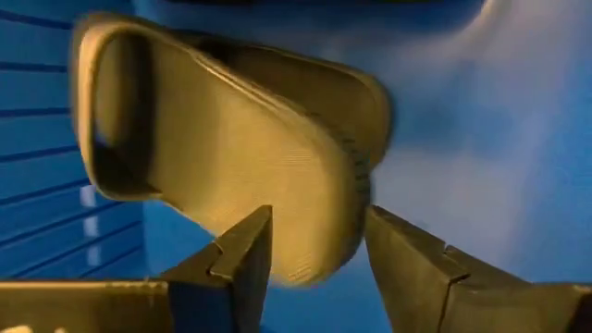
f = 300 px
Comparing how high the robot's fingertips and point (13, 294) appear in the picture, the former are higher.
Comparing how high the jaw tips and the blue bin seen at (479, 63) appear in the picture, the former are lower.
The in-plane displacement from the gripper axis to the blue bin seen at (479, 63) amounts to 96 mm to the right and 54 mm up.
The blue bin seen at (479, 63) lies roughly 141 mm from the fingertips.
